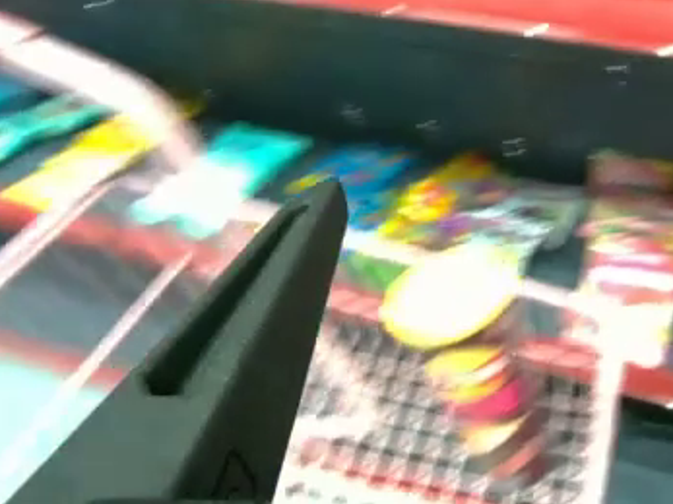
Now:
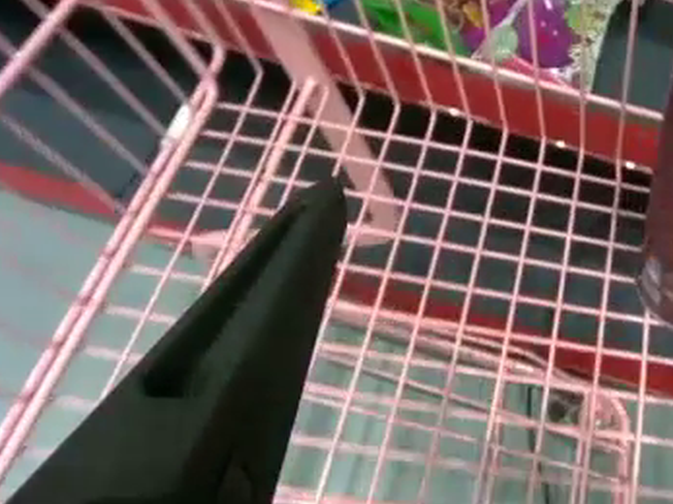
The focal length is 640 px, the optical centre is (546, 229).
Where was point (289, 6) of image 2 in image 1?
hidden
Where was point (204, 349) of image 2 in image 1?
on the gripper
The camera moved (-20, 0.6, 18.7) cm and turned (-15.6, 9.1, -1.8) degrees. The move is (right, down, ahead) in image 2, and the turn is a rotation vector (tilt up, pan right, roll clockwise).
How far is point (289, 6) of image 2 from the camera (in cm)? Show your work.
Match in image 1: hidden, so can't triangulate
Depth by eye ≈ 37.0 cm
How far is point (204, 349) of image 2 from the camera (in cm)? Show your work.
Match in image 1: it moves with the camera, so can't triangulate
Depth by eye ≈ 8.8 cm
